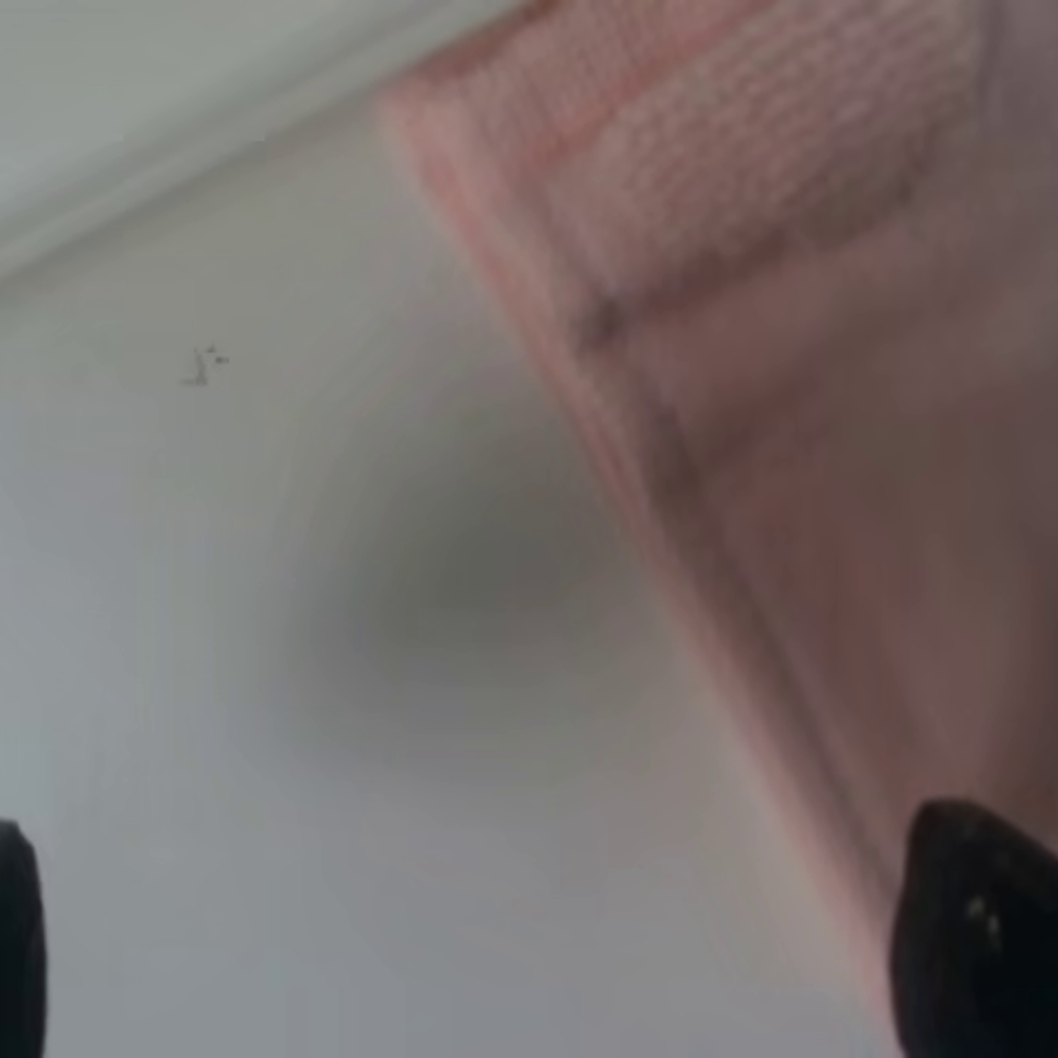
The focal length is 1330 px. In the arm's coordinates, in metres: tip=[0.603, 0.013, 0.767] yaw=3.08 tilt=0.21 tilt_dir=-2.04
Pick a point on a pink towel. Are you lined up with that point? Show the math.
Pink towel: at (790, 241)
Going straight down, the gripper lands at: (420, 725)
Offset right in the picture: about 0.039 m
Offset up in the picture: about 0.055 m
Picture right, in the arm's axes = (cos(yaw), sin(yaw)) = (cos(3.08), sin(3.08)) = (-0.998, 0.062)
Picture up, in the arm's axes = (-sin(yaw), cos(yaw)) = (-0.062, -0.998)
Move = offset right * picture right + offset up * picture up = 0.039 * (-0.998, 0.062) + 0.055 * (-0.062, -0.998) = (-0.042, -0.052) m
Goal = tip + move = (0.603, 0.013) + (-0.042, -0.052) = (0.561, -0.039) m
Length of the move = sqrt((-0.042)^2 + (-0.052)^2) = 0.067 m
Lined up (within 0.02 m)? 0.067 >= 0.02, so no
